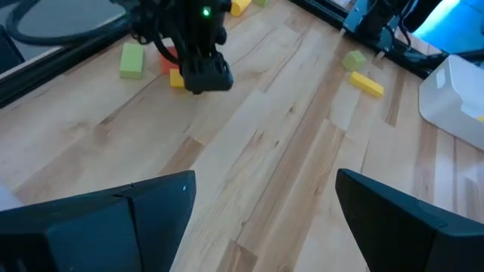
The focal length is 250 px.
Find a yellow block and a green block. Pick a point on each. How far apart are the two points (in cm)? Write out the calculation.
Yellow block: pixel (372, 88), depth ≈ 49.5 cm
Green block: pixel (131, 57), depth ≈ 37.0 cm
Offset in the image plane ≈ 43.1 cm
Depth offset = 49.5 - 37.0 = 12.5 cm
Total distance = √(offset in the image plane² + depth offset²) = √(43.1² + 12.5²) = 44.9 cm
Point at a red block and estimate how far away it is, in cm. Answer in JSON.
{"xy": [165, 69], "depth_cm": 38.6}
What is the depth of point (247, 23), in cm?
51.6
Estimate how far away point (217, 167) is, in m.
0.332
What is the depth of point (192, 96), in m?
0.381
